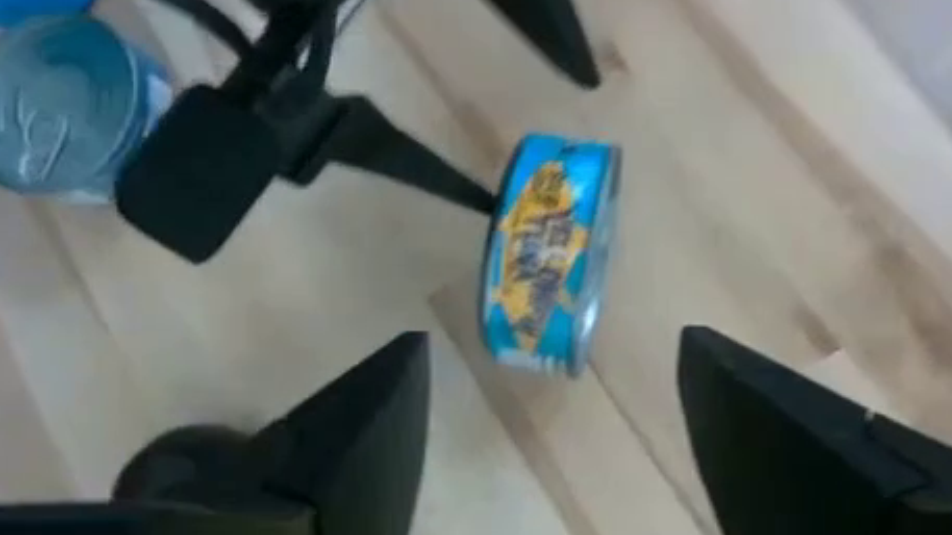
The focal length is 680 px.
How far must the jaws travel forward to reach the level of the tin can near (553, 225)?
0.100 m

